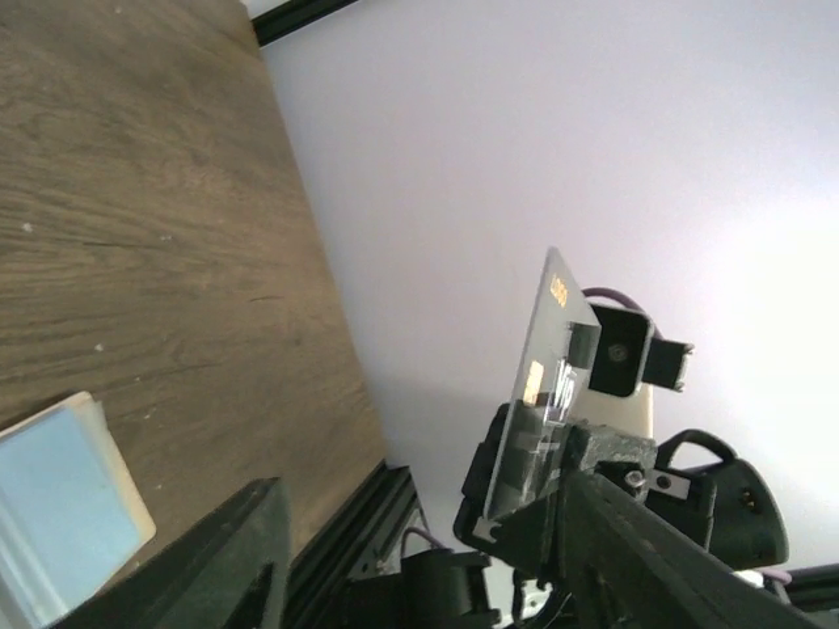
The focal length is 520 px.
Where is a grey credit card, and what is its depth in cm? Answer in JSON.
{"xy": [564, 333], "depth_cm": 12.4}
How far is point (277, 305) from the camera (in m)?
0.58
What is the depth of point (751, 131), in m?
0.68
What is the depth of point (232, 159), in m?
0.59
